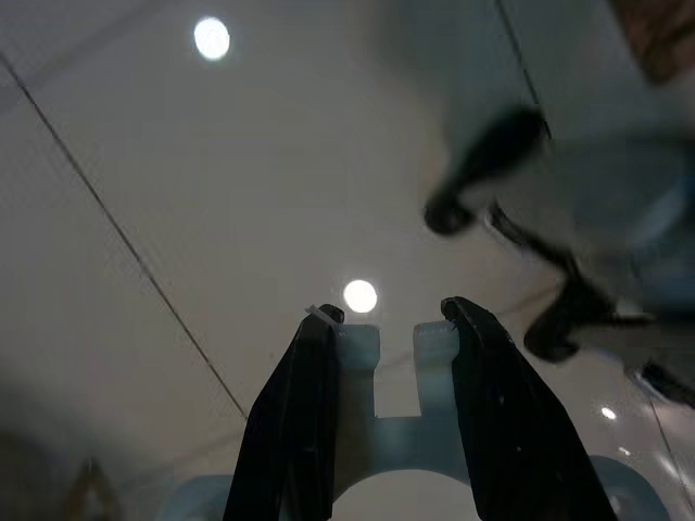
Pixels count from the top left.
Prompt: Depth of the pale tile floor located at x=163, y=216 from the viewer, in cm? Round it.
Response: 64 centimeters

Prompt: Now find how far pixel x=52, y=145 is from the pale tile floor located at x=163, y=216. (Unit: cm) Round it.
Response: 17 centimeters

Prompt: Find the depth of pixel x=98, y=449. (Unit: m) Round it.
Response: 0.81 meters

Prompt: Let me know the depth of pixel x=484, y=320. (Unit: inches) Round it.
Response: 4 inches

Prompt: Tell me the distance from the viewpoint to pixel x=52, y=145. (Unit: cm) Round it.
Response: 61 centimeters

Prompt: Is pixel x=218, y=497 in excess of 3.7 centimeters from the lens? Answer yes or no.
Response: Yes

